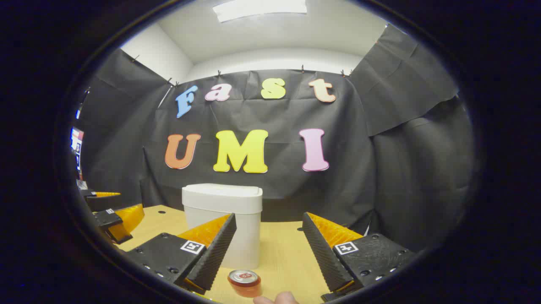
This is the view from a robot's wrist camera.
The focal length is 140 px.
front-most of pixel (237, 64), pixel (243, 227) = pixel (243, 227)
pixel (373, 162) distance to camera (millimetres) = 722
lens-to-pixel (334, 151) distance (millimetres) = 796
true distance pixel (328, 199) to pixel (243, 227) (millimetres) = 669
